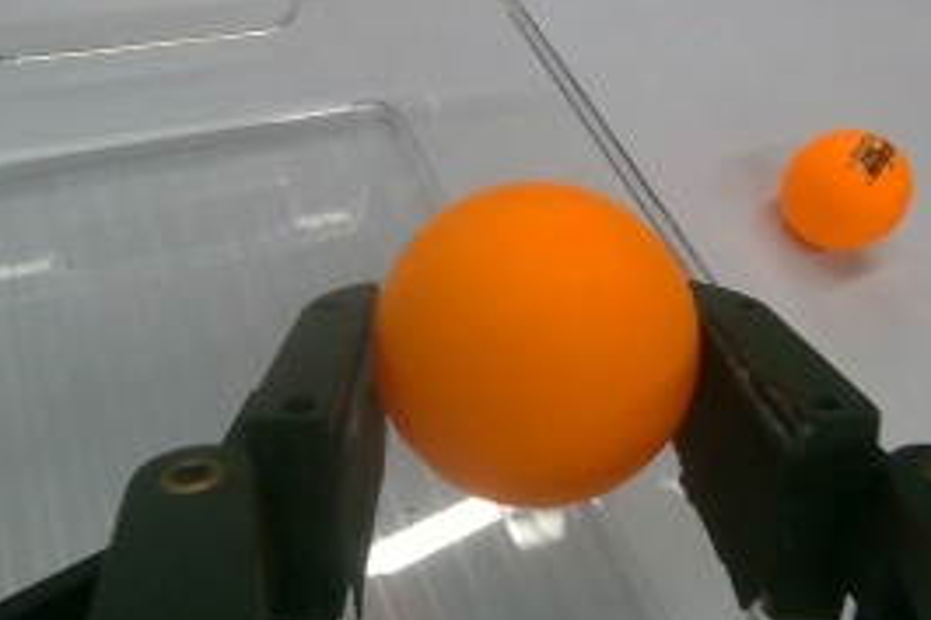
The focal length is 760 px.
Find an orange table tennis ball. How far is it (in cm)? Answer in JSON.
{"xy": [848, 173], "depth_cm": 23.7}
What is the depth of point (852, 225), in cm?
24.2
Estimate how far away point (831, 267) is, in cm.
26.3
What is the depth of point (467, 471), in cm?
7.8
